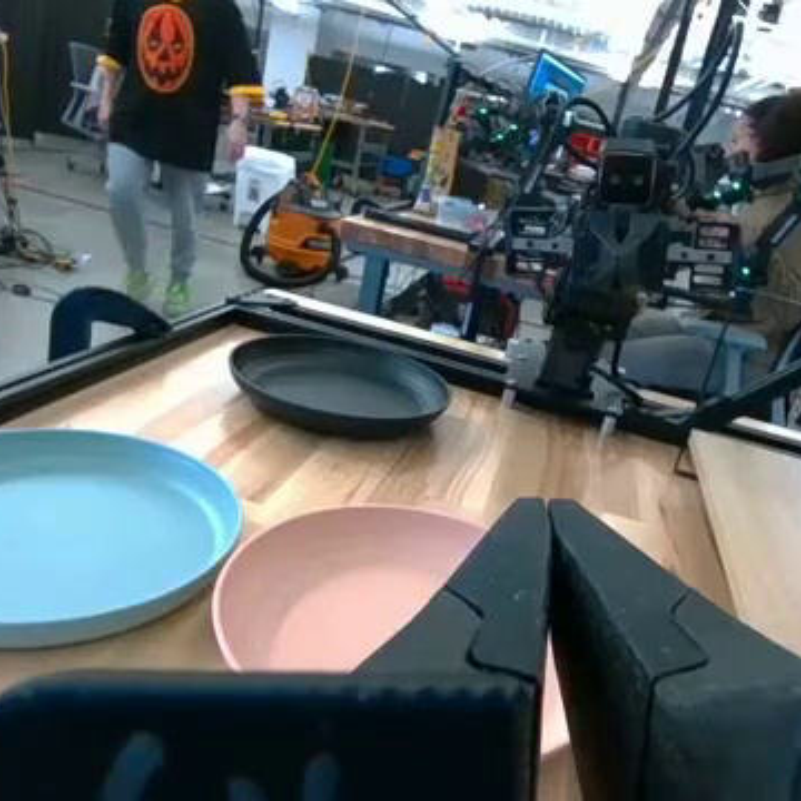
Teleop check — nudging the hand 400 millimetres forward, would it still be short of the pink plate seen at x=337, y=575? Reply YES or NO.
NO

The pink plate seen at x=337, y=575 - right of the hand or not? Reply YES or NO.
NO

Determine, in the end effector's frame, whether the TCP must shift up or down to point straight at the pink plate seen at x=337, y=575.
down

